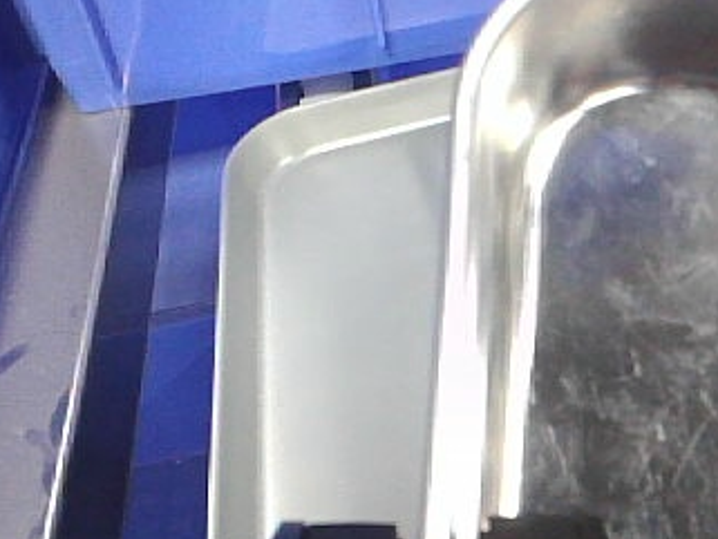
The z-distance from the camera to the spot at pixel (323, 57) is 38.7 centimetres.
The picture puts the spot at pixel (19, 455) at a depth of 29.1 centimetres.
The depth of the spot at pixel (186, 27) is 37.7 centimetres.
The vector from the spot at pixel (19, 455) to the spot at pixel (1, 376) has a length of 3.1 centimetres.
The estimated depth of the spot at pixel (1, 376) from the camera is 31.3 centimetres.
The camera sees the spot at pixel (690, 477) at a depth of 16.3 centimetres.
Taking depth into account, the spot at pixel (323, 57) and the spot at pixel (654, 74) are 20.1 centimetres apart.
